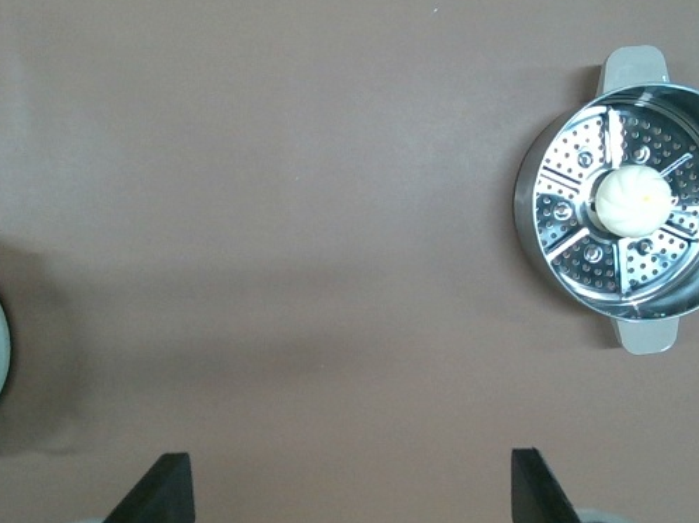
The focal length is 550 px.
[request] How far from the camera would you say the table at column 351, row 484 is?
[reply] 64.4 centimeters
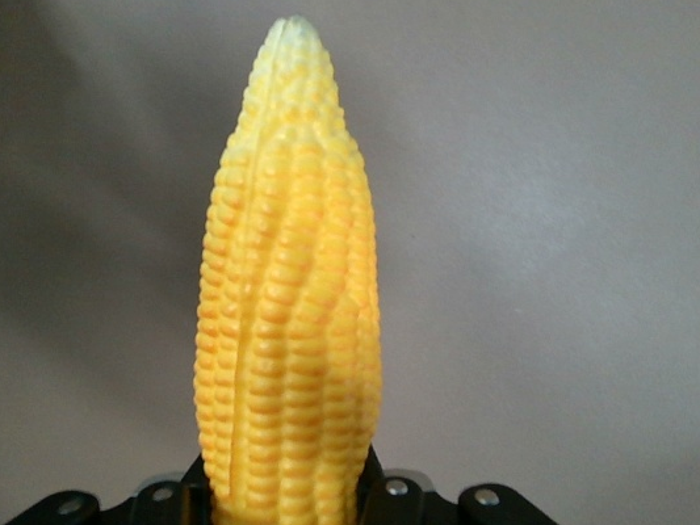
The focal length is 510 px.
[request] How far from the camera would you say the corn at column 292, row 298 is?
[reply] 10.1 centimeters
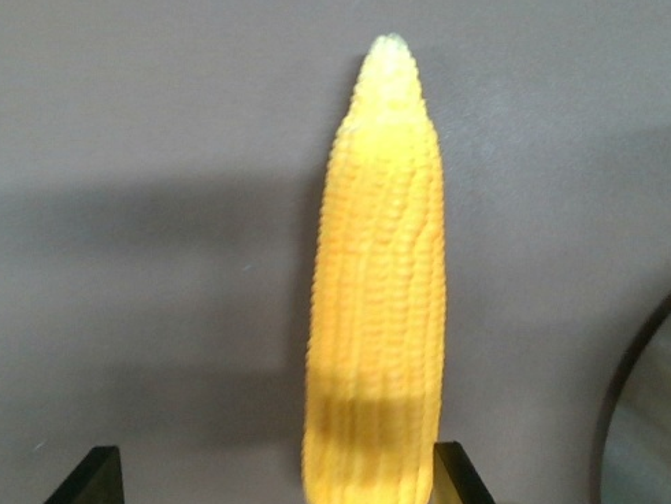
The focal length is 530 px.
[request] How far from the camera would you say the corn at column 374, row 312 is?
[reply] 17.1 centimeters
